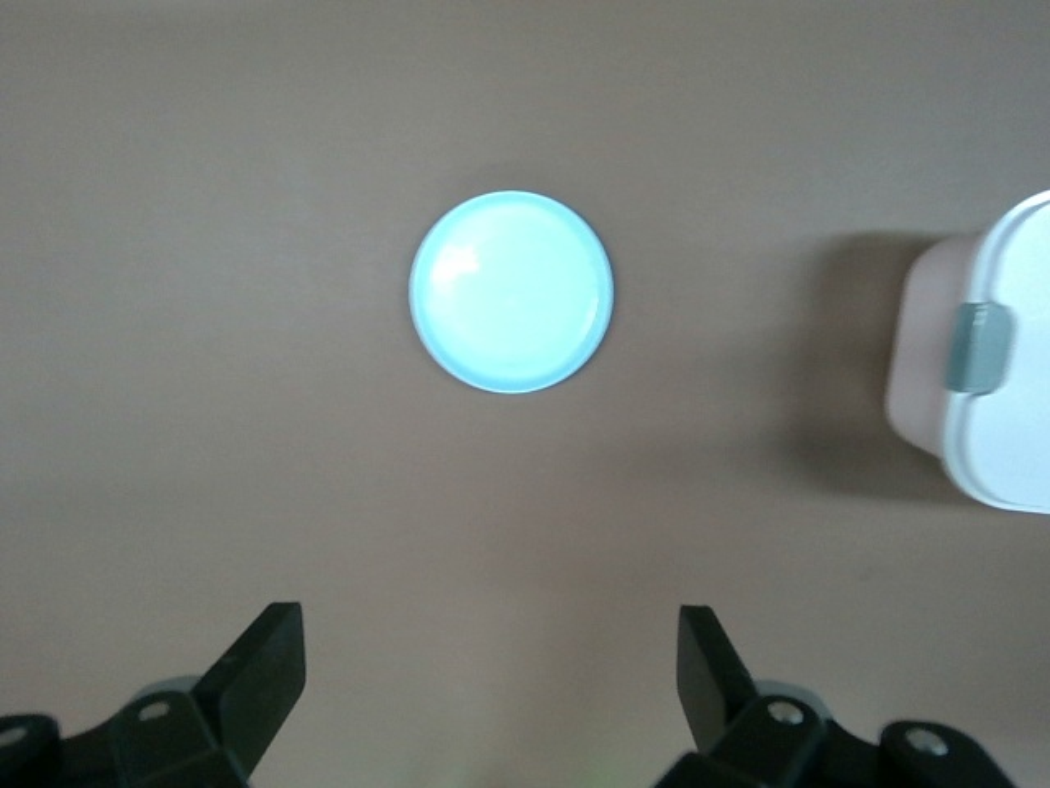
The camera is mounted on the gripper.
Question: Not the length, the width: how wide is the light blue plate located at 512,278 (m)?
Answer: about 0.189 m

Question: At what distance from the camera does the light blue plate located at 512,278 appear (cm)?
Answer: about 60.1 cm

